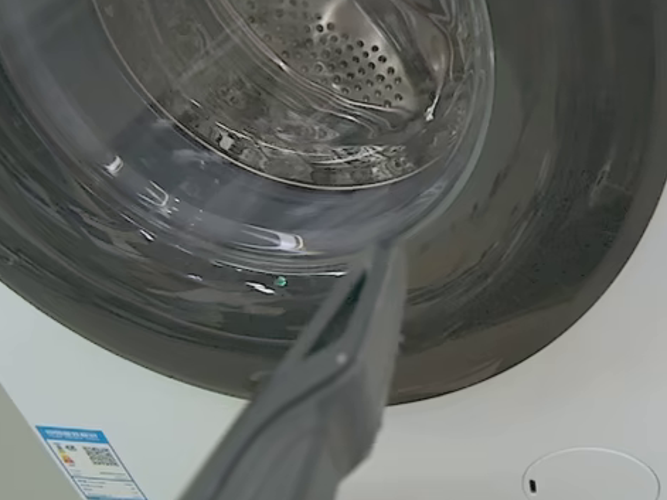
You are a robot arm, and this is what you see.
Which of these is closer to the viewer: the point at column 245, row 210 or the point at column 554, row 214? point at column 554, row 214
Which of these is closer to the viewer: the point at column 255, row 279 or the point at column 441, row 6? point at column 441, row 6
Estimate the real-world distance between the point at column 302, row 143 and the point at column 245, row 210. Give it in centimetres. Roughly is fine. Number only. 6
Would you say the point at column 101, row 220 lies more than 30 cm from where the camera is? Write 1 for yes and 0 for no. 1
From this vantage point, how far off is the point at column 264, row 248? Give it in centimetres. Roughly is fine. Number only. 50
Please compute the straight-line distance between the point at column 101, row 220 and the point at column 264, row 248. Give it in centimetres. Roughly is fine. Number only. 10
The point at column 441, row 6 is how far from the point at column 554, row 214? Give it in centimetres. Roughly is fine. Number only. 14
